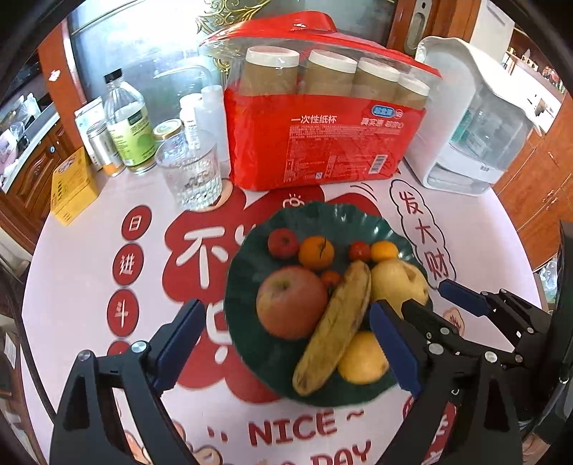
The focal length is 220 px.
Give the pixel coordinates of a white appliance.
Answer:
(473, 122)

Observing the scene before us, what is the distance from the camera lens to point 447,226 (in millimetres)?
316

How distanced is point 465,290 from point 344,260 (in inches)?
5.73

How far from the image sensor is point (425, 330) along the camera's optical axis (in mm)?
118

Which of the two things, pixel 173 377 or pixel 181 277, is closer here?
pixel 173 377

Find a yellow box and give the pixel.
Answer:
[70, 186]

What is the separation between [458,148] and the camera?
254 millimetres

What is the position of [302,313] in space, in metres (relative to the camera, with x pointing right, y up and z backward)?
(0.014, -0.060, -0.178)

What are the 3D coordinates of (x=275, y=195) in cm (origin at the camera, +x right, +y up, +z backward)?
(-1.4, 6.8, -31.2)

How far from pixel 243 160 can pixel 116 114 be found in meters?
0.231

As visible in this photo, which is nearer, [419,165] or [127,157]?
[127,157]

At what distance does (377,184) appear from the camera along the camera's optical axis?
344 mm

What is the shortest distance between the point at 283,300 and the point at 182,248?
15.8cm

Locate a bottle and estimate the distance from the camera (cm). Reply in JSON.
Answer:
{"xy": [129, 129], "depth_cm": 24.1}

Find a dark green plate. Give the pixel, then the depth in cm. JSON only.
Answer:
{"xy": [322, 215], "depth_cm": 27.3}

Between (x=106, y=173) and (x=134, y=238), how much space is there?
0.635ft

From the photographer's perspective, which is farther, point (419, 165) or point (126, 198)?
point (419, 165)

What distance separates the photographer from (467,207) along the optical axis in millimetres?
352

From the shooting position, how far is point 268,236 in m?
0.251

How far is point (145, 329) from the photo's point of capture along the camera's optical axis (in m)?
0.204

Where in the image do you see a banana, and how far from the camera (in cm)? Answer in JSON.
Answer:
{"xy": [337, 329], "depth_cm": 16.5}

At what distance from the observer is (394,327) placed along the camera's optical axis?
0.085m

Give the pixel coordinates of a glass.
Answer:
[190, 175]
